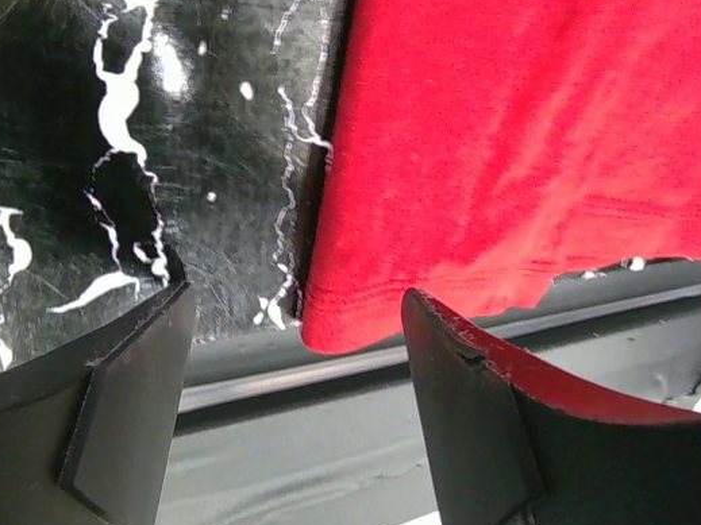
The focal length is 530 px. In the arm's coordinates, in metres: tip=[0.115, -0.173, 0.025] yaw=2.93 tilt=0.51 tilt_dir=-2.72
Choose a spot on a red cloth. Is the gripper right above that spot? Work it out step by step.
Red cloth: pixel (535, 128)
Going straight down, the gripper lands at: (272, 266)
Offset right in the image ≈ 0.088 m
Offset up in the image ≈ 0.036 m
Image right, in the arm's axes = (cos(yaw), sin(yaw)) = (cos(2.93), sin(2.93)) = (-0.978, 0.210)
Image up, in the arm's axes = (-sin(yaw), cos(yaw)) = (-0.210, -0.978)
Move = offset right × image right + offset up × image up = 0.088 × (-0.978, 0.210) + 0.036 × (-0.210, -0.978) = (-0.094, -0.017) m
New position = tip + move = (0.115, -0.173) + (-0.094, -0.017) = (0.021, -0.190) m
Distance to move = √((-0.094)² + (-0.017)²) = 0.096 m
Lined up (within 0.02 m)? 0.096 ≥ 0.02, so no
